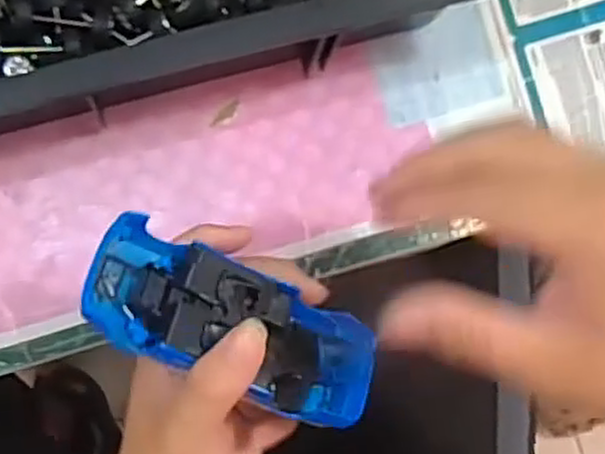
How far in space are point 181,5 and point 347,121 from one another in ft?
0.390

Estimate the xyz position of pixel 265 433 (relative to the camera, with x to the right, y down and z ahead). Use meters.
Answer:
(-0.018, 0.099, 0.353)

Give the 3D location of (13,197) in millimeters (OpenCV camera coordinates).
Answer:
(-175, -18, 439)

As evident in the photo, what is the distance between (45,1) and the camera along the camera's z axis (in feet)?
1.261

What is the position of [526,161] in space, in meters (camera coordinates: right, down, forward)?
(0.077, -0.021, 0.290)

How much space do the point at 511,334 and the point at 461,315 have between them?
18 mm

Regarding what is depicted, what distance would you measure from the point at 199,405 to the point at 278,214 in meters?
0.185

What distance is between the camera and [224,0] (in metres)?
0.426

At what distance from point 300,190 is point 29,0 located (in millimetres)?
182

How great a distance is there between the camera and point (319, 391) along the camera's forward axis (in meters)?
0.349

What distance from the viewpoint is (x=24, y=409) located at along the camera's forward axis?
23.14 inches

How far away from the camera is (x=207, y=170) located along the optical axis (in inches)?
17.94

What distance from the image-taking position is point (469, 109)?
476 millimetres

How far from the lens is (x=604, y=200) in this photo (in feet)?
0.884

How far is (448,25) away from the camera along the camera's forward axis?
0.488 m

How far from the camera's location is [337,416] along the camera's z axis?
12.93 inches

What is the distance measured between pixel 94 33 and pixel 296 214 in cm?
15.2
